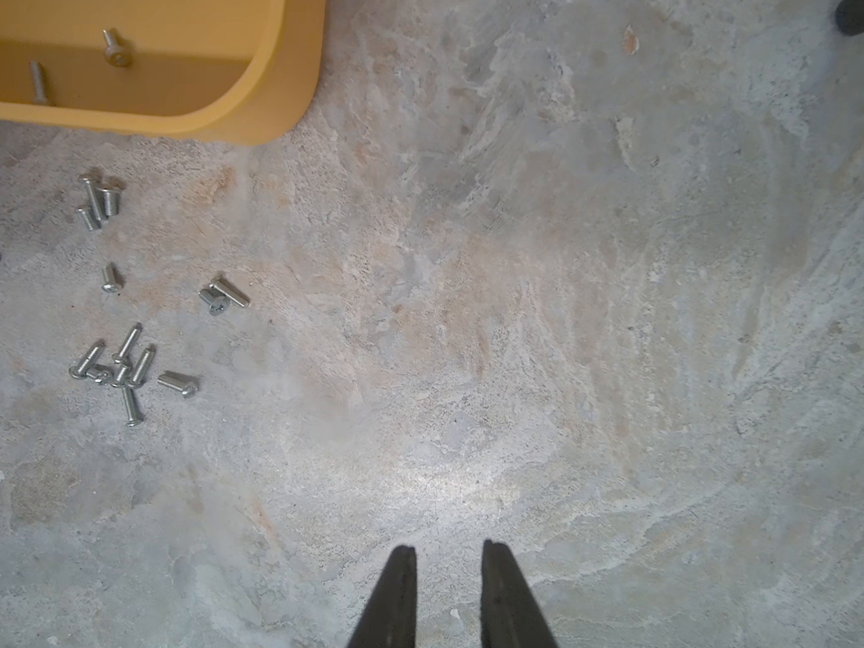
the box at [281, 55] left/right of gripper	Left
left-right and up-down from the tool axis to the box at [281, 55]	Left by 6.7 cm, then up by 10.1 cm
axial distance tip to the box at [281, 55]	12.9 cm
